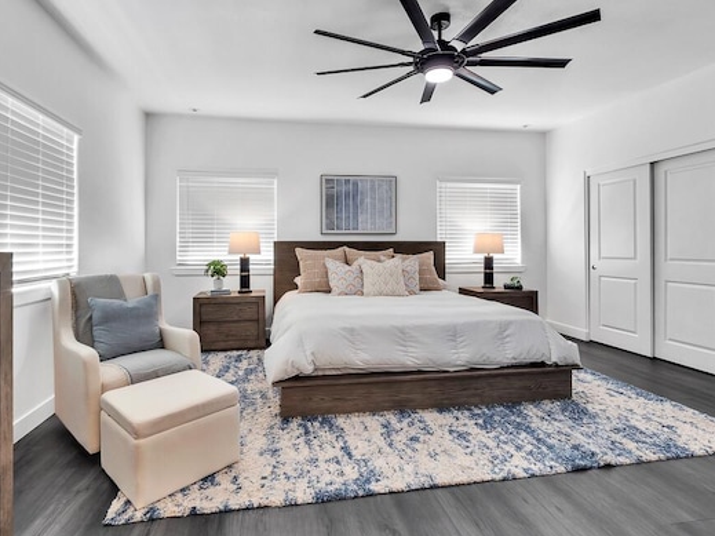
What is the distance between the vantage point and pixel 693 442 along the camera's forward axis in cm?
242

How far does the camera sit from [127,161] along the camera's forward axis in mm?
3989

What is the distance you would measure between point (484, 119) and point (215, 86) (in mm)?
3093

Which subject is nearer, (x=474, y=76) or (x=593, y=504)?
(x=593, y=504)

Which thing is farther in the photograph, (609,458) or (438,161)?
(438,161)

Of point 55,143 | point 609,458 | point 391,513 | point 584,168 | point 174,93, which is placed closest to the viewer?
point 391,513

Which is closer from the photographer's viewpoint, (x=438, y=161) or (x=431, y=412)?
(x=431, y=412)

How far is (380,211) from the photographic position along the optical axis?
5.14m

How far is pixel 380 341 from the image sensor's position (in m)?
2.74

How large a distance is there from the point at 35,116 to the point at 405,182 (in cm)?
382

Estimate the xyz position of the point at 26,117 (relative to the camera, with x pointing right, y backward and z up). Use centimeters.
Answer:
(-206, -242, 94)

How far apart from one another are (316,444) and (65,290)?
177 centimetres

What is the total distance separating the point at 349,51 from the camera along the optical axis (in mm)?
3131

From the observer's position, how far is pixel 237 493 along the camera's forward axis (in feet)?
6.06

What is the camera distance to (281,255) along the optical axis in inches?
188

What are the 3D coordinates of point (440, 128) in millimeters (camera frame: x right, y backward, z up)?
(1062, -5274, 1812)

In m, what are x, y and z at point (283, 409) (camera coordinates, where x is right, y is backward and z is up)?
(-0.48, -2.63, -0.90)

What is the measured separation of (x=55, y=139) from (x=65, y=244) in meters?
0.75

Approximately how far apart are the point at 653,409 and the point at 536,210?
3228 millimetres

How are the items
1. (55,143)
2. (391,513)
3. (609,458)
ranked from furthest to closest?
1. (55,143)
2. (609,458)
3. (391,513)

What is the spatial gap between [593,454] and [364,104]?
3606 mm

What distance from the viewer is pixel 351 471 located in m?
2.05

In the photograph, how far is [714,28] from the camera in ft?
9.65
